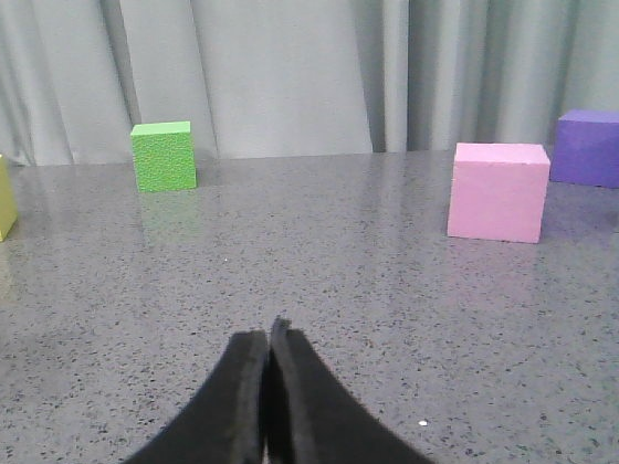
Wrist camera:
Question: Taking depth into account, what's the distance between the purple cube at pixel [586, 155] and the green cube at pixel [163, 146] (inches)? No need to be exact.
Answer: It comes to 16in.

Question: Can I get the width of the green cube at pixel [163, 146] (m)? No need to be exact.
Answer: Around 0.06m, I'd say.

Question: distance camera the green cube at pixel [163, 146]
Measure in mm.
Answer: 550mm or so.

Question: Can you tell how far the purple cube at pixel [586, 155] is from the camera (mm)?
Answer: Roughly 509mm.

